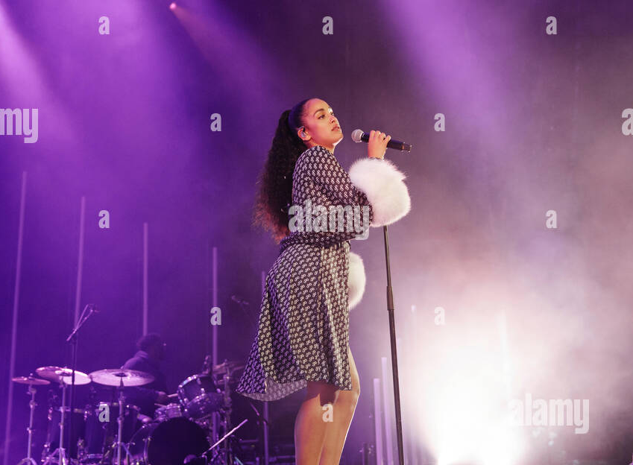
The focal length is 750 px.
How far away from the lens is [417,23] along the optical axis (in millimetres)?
6280

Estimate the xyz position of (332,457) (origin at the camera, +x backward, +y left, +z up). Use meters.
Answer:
(-2.73, -0.06, -0.83)

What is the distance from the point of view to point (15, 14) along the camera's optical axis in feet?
21.3

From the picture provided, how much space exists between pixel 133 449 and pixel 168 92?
10.1ft

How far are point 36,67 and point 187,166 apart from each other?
1.53 m

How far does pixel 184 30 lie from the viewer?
664 centimetres

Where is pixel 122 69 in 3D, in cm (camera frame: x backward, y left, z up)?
(-673, 172, 144)

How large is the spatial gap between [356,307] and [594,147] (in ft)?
7.70

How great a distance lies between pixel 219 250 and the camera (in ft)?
23.1

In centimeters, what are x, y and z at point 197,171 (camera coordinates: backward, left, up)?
(-698, 110, 57)

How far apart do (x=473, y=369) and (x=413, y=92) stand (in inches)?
94.4

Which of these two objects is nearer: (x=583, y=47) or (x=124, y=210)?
(x=583, y=47)

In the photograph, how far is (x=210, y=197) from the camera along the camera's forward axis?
277 inches

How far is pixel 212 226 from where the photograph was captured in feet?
23.1

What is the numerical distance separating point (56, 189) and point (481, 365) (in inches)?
162

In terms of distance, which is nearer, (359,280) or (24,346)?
(359,280)

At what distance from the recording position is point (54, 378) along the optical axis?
5577 millimetres

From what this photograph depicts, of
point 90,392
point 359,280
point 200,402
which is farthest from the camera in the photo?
point 90,392

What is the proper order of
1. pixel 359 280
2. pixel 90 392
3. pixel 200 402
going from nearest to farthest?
pixel 359 280
pixel 200 402
pixel 90 392

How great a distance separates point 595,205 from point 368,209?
3.79 m

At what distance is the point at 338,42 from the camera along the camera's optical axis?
6.54 metres

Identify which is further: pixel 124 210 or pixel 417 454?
pixel 124 210

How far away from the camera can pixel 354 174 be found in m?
2.88
